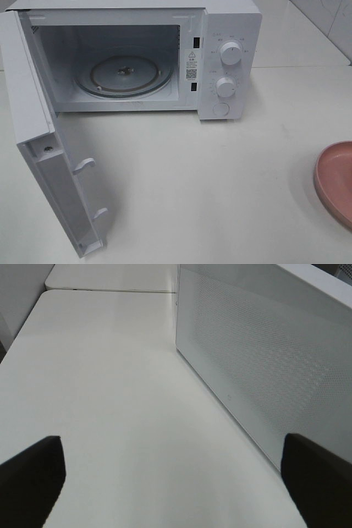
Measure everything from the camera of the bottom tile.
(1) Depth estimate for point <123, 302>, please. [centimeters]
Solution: 64.7 centimeters
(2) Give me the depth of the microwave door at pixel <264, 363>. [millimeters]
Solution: 328 millimeters
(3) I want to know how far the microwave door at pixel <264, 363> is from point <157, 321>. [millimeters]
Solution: 328 millimeters
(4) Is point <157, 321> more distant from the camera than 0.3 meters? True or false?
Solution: True
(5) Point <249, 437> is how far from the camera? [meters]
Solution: 0.411 meters
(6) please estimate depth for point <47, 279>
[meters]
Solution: 0.712 meters
